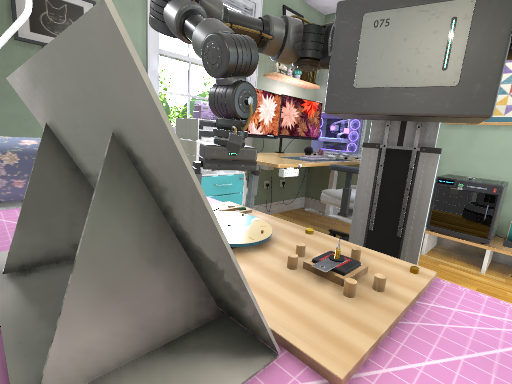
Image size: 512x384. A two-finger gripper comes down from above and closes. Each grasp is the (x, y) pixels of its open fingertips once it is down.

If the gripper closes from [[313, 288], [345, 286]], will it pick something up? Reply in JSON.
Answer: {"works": false, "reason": "slips"}

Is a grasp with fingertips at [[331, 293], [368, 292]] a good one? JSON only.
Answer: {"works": true}

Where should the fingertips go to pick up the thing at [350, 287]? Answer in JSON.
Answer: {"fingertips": [[335, 288], [364, 296]]}

